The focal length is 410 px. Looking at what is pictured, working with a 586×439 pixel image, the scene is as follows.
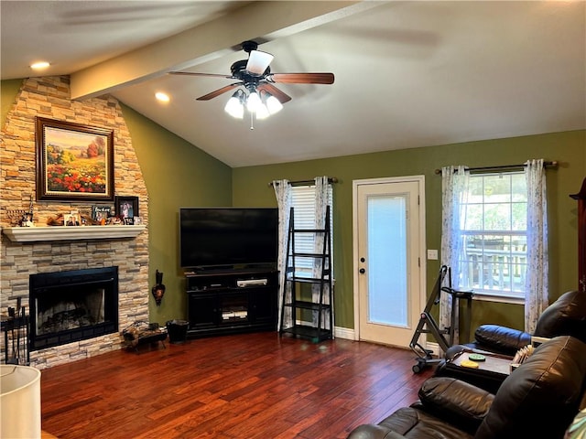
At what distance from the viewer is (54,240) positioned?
4.43 metres

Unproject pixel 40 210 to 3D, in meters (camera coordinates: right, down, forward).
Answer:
(-2.73, -0.09, 4.45)

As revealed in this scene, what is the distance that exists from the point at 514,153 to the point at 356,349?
2.87 meters

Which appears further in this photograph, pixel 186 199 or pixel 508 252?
pixel 186 199

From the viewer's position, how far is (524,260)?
4344 mm

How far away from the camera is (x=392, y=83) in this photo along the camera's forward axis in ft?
12.7

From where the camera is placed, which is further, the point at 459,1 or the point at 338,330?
the point at 338,330

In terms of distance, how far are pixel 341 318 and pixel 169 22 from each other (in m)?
4.11

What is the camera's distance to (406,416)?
7.63ft

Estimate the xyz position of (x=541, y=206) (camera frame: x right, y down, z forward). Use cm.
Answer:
(246, -13, 408)

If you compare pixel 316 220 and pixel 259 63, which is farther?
pixel 316 220

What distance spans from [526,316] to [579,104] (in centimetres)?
208

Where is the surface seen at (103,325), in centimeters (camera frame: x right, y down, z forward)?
(-231, 129, 502)

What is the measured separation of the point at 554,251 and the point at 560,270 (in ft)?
0.64

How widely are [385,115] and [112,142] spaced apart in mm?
3301

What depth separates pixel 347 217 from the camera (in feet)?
18.2

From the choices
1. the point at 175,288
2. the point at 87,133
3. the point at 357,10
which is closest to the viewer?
the point at 357,10

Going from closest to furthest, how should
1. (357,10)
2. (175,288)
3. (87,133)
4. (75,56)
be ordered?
(357,10), (75,56), (87,133), (175,288)

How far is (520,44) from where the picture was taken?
3117 mm

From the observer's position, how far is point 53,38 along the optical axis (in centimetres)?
319

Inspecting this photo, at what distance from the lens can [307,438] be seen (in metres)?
3.00

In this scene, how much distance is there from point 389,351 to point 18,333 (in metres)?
4.05

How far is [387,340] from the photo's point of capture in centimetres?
523
